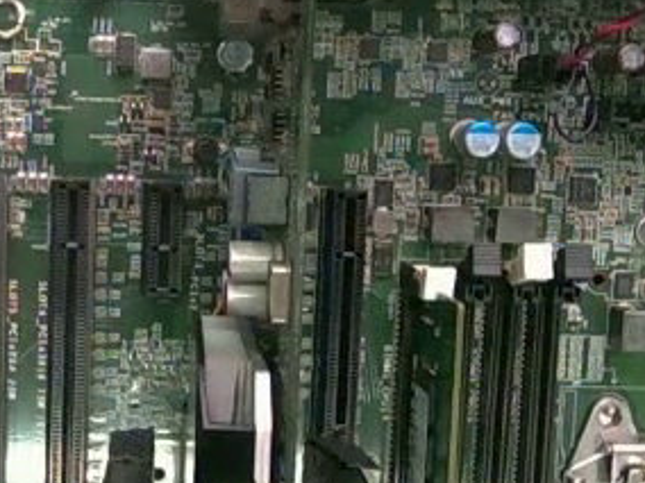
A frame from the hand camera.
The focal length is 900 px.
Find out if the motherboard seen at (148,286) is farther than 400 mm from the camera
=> no
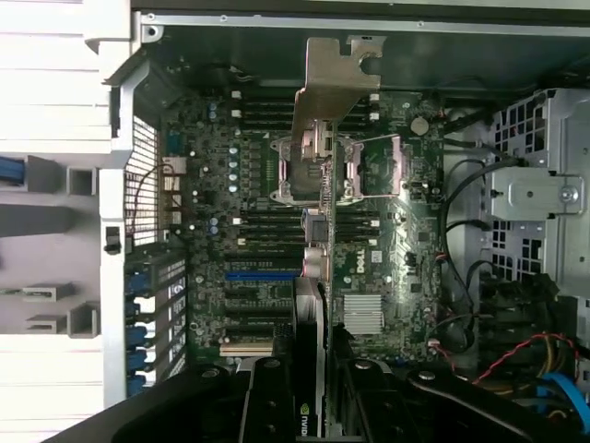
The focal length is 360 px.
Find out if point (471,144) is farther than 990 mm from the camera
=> no
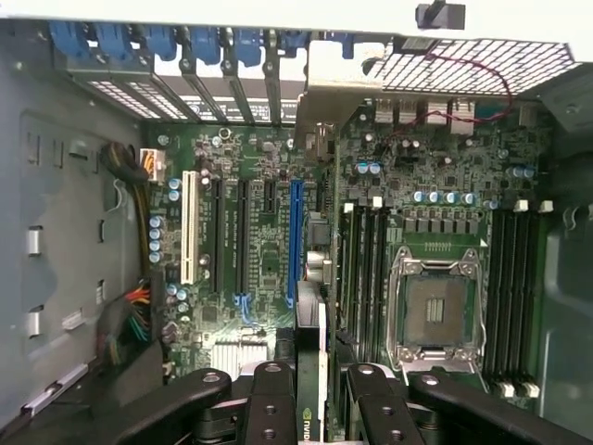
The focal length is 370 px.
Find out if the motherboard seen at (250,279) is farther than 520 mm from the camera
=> no
